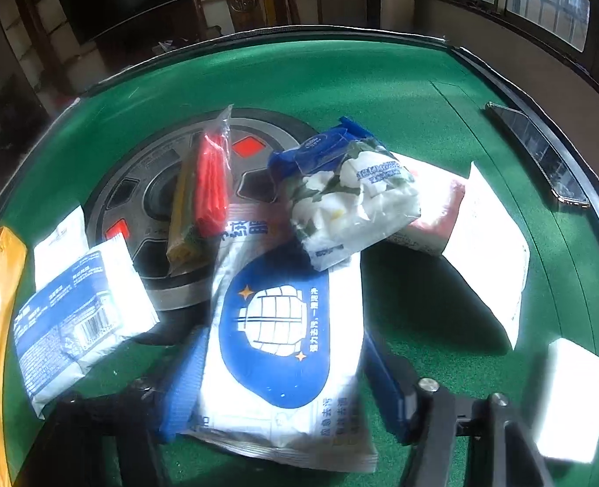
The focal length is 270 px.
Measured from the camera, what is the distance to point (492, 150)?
19.8 cm

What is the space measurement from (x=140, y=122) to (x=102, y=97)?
29.0 centimetres

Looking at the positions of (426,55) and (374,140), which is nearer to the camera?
(374,140)

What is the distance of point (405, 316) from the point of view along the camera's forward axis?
0.126 metres

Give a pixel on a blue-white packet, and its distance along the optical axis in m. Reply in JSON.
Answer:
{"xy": [75, 317], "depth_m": 0.115}

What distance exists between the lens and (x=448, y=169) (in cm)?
18.3

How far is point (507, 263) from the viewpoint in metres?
0.116

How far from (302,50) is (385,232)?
1.300ft

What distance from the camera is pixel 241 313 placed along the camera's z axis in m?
0.107

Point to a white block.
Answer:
(570, 400)

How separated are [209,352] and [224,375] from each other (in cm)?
1.2

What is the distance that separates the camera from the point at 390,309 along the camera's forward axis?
0.129 meters

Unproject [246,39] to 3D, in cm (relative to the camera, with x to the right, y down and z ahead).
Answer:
(-9.3, -39.9, 40.4)

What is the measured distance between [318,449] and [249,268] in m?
0.083

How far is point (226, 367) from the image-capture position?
0.096 m

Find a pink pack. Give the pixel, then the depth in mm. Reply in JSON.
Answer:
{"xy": [438, 212], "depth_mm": 127}

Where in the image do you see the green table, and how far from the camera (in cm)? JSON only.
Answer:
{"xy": [368, 76], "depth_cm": 28.1}

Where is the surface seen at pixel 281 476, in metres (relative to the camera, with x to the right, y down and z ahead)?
(-0.006, 0.104, 0.087)

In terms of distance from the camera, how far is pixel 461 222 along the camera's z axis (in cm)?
10.9

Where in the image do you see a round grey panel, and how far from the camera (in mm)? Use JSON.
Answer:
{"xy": [140, 199], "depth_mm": 187}

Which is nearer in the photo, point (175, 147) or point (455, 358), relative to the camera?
point (455, 358)

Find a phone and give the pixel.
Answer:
(539, 155)
